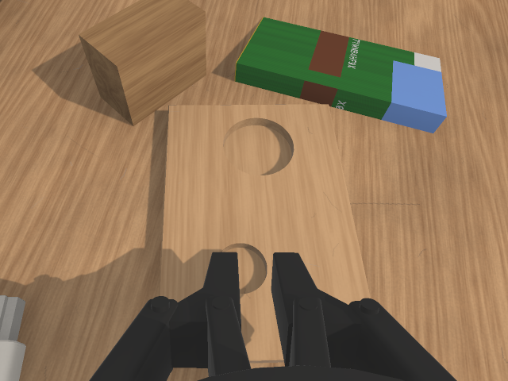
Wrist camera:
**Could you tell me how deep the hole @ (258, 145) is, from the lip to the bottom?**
0.5 cm

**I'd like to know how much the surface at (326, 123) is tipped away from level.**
0°

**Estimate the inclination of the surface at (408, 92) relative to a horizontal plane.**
13°

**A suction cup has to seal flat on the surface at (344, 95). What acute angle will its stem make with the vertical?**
90°

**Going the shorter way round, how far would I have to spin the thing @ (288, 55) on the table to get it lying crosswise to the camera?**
16°

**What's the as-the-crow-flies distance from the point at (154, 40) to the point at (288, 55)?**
7.5 cm

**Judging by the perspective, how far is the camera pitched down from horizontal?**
60°

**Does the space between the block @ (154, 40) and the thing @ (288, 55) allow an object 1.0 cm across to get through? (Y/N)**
Y

